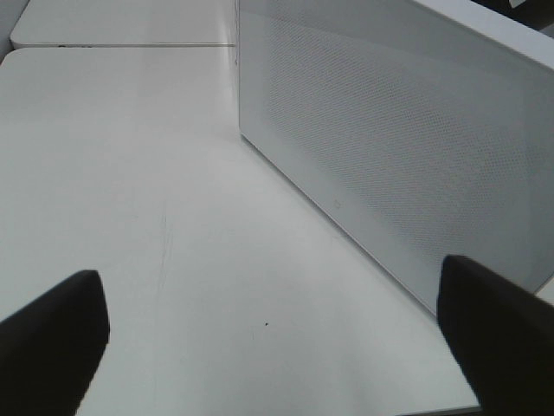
**Under 18 centimeters from the camera, the point at 414,306? Format: JSON**
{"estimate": false}

**Could you check if the point at 160,386 is closer to the camera than 53 centimeters? Format: JSON**
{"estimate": true}

**At what distance from the camera does the point at 489,308 appear? Report lengths in cm. A rough figure will do. Format: JSON**
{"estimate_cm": 10}

**What's the camera depth reading for the point at 101,235? Report lengths in cm. A rough figure will do. Format: JSON**
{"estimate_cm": 44}

